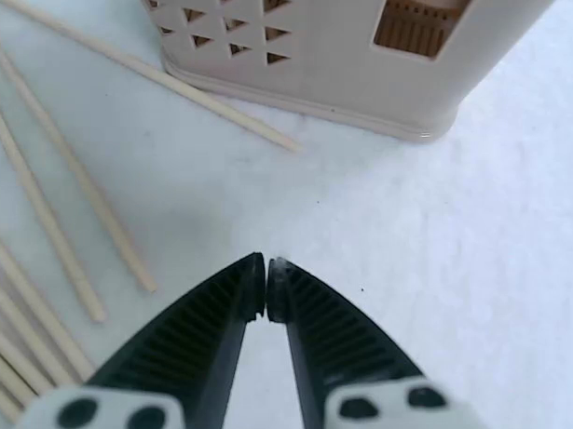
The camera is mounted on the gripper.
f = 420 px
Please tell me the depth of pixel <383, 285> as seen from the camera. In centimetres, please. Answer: It's roughly 18.7 cm from the lens.
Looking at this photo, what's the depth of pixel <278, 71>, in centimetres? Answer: I'd say 18.2 cm.
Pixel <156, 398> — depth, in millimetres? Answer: I'd say 76 mm.
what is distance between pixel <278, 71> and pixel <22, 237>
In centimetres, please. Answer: Straight line: 13.8 cm.
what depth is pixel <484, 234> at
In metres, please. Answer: The depth is 0.193 m.
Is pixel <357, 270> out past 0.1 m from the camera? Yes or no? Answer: yes
